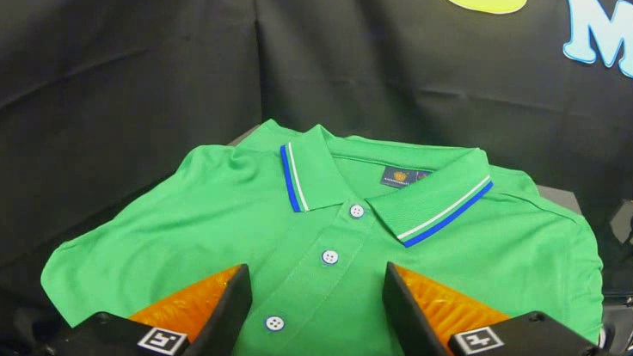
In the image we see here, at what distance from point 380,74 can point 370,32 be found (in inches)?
5.68

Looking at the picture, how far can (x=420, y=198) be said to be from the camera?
203mm

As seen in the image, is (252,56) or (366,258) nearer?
(366,258)

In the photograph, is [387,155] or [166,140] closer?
[387,155]

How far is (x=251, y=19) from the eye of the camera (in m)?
0.618

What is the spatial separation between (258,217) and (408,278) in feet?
0.392

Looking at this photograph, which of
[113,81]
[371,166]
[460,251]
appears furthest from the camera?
[113,81]

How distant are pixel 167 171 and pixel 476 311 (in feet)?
2.273

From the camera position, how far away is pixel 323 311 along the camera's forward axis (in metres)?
0.134

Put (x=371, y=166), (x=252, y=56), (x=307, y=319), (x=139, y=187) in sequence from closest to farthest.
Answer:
(x=307, y=319) → (x=371, y=166) → (x=139, y=187) → (x=252, y=56)

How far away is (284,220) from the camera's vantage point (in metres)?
0.201

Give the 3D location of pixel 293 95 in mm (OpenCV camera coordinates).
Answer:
(-68, -274, 789)

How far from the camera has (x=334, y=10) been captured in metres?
0.634

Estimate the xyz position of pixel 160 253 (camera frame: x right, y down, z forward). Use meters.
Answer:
(-0.108, 0.061, 0.168)

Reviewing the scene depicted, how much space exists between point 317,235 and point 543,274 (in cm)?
16.3

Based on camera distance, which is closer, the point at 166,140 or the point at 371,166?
the point at 371,166

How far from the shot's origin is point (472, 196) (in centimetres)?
20.5

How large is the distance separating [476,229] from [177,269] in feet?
0.676

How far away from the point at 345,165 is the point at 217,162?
0.122 m

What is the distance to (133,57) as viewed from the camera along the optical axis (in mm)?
432

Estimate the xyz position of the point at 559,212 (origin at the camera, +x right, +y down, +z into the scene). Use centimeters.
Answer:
(21.3, 4.0, 17.8)

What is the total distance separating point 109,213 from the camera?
1.727 feet

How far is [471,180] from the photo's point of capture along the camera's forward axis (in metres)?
0.216
